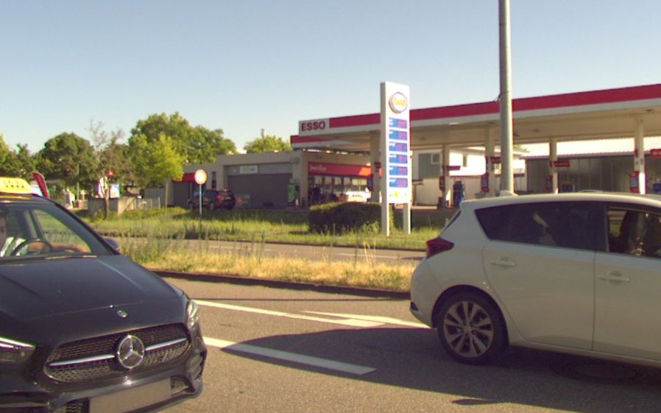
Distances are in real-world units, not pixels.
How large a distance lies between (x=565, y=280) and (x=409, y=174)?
88.0ft

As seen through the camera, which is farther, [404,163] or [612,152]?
[612,152]

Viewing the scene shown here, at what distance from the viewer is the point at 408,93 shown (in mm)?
32451

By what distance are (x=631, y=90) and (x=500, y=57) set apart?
26113 mm

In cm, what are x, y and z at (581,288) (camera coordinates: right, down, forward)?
(191, 61, 569)

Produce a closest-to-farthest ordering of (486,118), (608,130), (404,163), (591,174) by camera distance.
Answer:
(404,163) < (486,118) < (608,130) < (591,174)

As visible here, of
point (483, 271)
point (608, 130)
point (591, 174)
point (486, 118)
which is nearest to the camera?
point (483, 271)

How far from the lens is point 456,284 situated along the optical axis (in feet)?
20.8

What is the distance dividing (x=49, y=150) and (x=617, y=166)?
51.5m

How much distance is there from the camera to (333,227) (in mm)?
32792

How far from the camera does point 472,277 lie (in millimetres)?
6275

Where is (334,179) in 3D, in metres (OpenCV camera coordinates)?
(0.29, -2.07, 58.37)

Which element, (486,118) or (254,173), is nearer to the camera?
(486,118)

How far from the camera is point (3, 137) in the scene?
2756 inches

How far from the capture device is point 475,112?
37973 millimetres

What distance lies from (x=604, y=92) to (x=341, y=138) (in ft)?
58.1

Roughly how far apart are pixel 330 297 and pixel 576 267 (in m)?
5.07

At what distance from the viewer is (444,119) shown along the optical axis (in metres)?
39.1

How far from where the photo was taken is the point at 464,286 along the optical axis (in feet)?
20.7

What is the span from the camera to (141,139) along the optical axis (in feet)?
255

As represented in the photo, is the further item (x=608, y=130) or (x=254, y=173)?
(x=254, y=173)

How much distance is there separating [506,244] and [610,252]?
107 cm

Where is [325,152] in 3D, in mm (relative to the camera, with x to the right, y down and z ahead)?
(-435, -4151, 57974)
